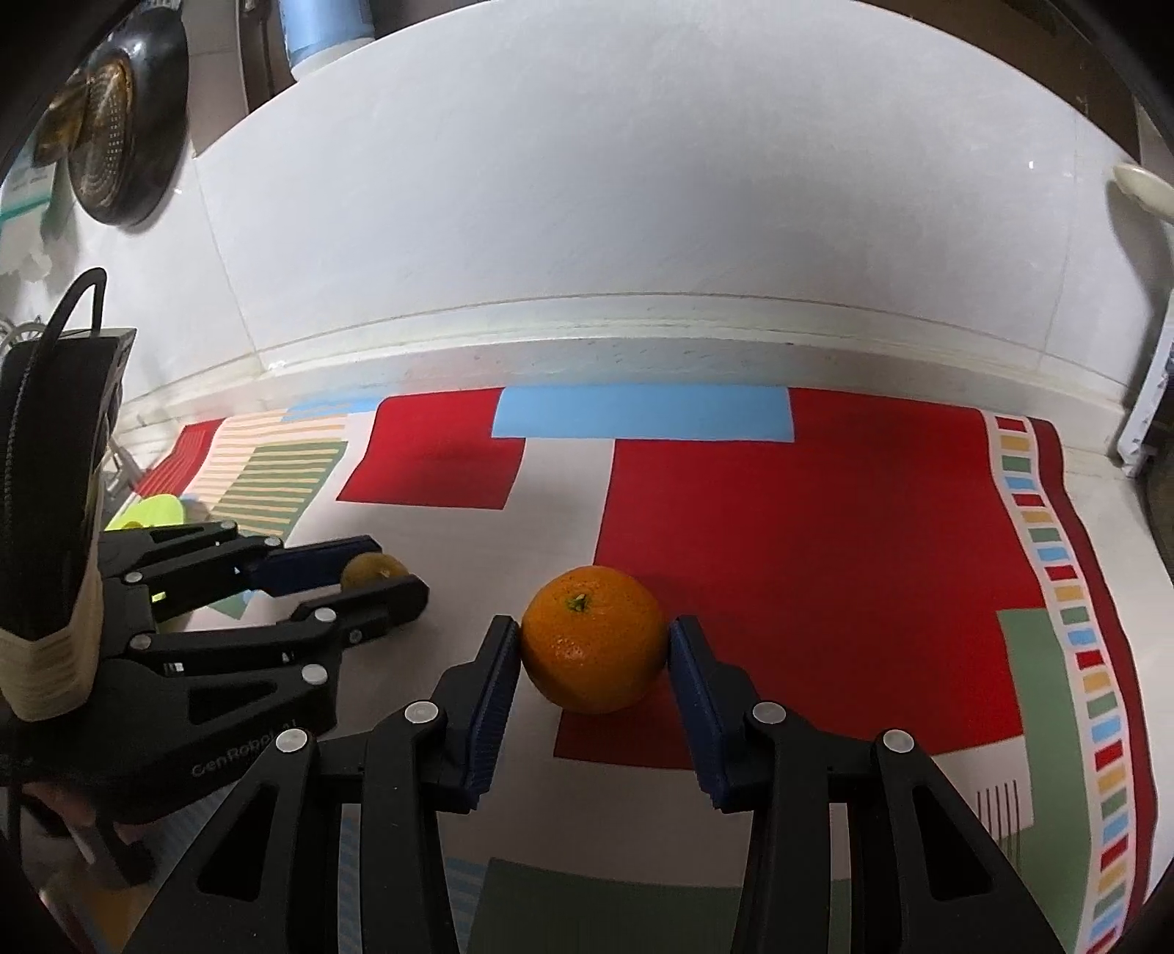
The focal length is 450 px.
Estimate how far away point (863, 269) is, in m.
0.188
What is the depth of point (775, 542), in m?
0.173
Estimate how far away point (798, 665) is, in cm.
13.7
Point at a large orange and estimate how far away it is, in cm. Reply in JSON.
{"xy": [594, 638], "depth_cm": 10.3}
